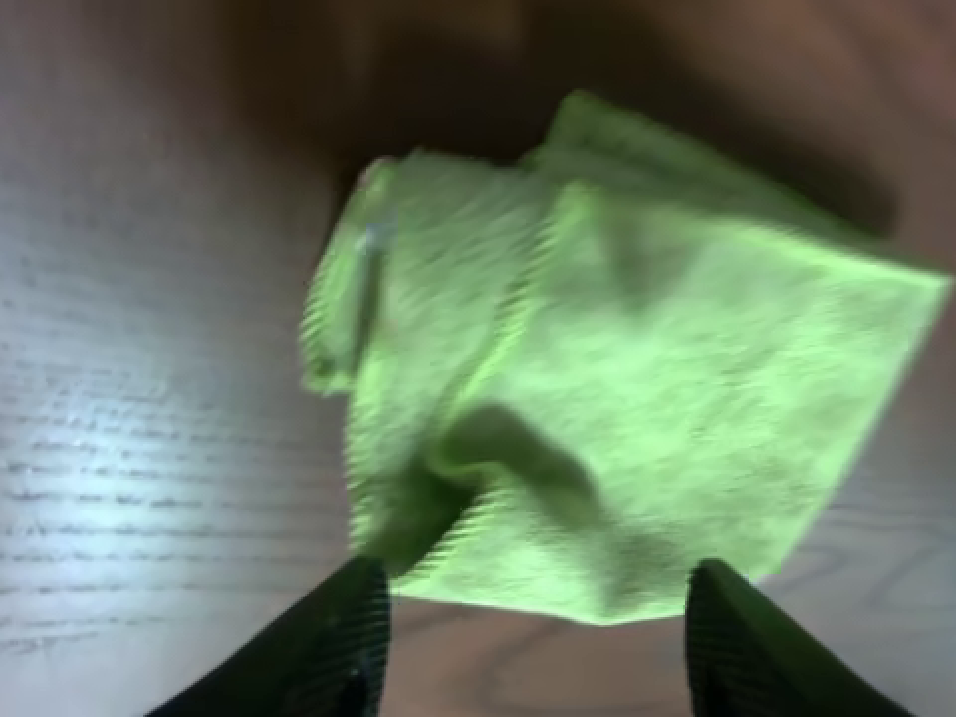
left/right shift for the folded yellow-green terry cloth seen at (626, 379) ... 0.022 m to the right
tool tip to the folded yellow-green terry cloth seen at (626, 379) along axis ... 0.056 m
